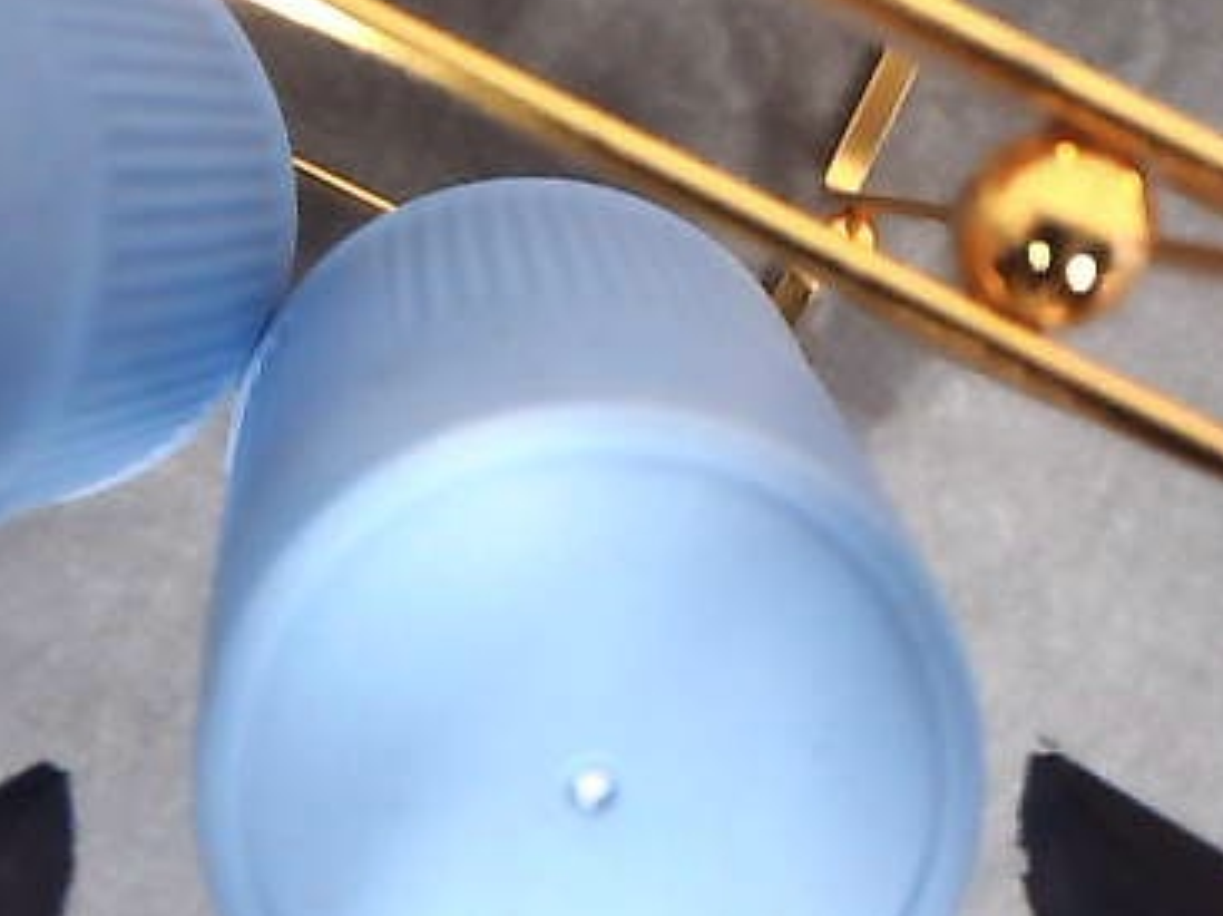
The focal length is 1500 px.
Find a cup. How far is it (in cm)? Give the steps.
Location: (589, 730)
Opposite edges: (212, 635), (974, 711)
Size in pixels = √((974 - 212)² + (711 - 635)²) = 766 px
Physical size ≈ 5.3 cm
Distance = focal length · physical size / size in pixels = 1500 · 5.3 / 766 = 10.4 cm
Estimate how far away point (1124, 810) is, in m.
0.11
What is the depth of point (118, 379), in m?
0.14
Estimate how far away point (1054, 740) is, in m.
0.26
